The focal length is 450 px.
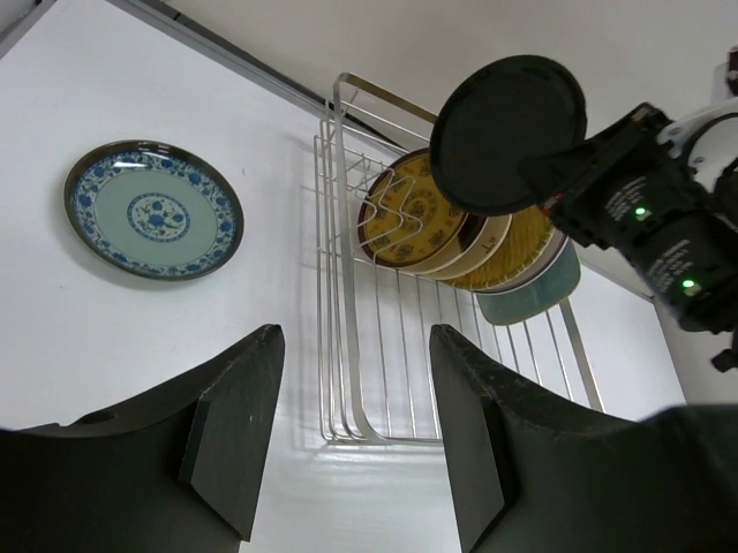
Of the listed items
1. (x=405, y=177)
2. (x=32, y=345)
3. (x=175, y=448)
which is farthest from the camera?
(x=405, y=177)

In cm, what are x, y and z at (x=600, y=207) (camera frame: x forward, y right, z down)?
(31.3, 15.9, -5.3)

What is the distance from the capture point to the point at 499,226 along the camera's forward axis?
18.96 inches

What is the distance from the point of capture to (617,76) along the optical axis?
59.1cm

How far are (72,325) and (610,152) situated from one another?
1.343 feet

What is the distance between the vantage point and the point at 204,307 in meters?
0.40

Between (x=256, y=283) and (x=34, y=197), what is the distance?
193mm

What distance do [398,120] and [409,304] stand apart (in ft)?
0.94

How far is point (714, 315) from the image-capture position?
0.25m

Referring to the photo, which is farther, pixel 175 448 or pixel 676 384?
pixel 676 384

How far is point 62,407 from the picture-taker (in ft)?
1.02

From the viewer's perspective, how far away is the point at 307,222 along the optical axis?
513 millimetres

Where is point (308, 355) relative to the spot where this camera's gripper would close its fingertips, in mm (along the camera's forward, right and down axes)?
(289, -56, 54)

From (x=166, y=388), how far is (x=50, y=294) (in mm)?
320

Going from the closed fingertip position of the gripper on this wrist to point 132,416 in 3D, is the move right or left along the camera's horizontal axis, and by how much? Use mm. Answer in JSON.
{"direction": "left", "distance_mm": 34}

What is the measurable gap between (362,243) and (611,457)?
0.49 meters

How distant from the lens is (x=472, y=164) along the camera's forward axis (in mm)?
418

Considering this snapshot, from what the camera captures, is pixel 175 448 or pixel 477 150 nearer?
pixel 175 448

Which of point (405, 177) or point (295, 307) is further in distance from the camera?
point (405, 177)

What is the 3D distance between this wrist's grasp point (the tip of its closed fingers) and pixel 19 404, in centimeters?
28.3

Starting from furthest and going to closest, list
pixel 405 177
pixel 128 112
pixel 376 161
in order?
pixel 376 161, pixel 405 177, pixel 128 112

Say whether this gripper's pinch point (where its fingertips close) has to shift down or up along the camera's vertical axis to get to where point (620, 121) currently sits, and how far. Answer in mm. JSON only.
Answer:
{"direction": "up", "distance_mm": 129}

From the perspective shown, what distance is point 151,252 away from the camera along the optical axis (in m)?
0.39

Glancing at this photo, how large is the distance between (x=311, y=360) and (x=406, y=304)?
0.15m

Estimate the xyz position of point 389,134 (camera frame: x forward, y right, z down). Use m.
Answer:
(0.679, 0.025, -0.225)

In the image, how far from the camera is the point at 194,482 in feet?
0.25

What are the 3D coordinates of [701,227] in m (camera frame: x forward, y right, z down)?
(0.259, 0.192, -0.032)
